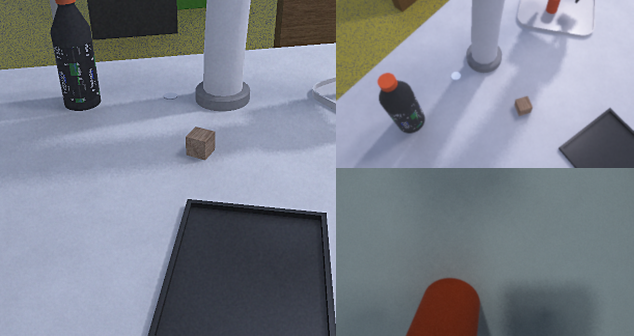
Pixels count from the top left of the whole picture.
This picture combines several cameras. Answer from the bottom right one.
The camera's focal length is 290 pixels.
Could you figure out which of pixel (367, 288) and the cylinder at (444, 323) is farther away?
Pixel (367, 288) lies farther out.
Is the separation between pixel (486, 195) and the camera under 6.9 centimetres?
no
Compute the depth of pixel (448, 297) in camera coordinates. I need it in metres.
Maybe 0.14 metres.
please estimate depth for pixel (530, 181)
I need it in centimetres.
The depth is 13 centimetres.
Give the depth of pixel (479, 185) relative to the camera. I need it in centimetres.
I'd say 14 centimetres.
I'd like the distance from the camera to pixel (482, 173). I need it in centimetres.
It's 13 centimetres away.
